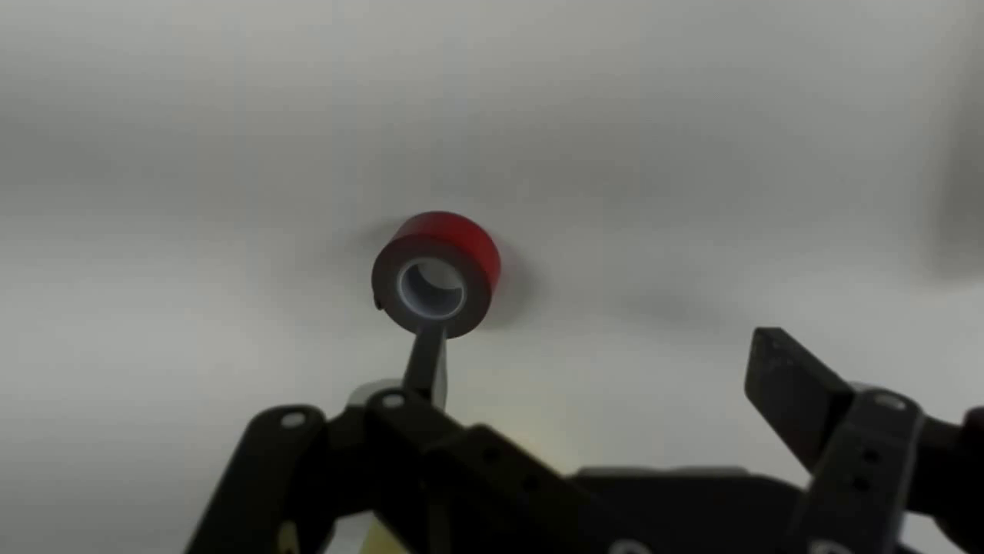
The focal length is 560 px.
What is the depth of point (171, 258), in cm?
28.7
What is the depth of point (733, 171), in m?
0.219
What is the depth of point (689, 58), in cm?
19.7
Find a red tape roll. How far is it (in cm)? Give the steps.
Location: (449, 256)
Opposite edges: (415, 332), (456, 214)
Span in the image = √((456 − 415)² + (332 − 214)²) = 125 px
Physical span ≈ 5.5 cm
Distance from the camera = focal length × physical span / span in the image = 560 × 5.5 / 125 = 24.6 cm
